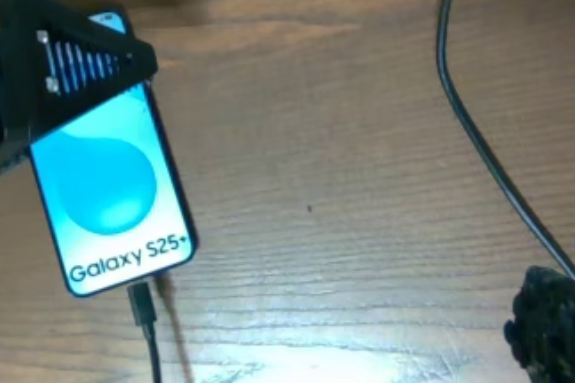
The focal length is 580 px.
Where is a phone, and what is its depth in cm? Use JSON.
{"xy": [123, 232], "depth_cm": 33.3}
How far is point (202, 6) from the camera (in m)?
0.344
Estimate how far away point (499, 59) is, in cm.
29.7
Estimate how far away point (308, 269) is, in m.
0.320
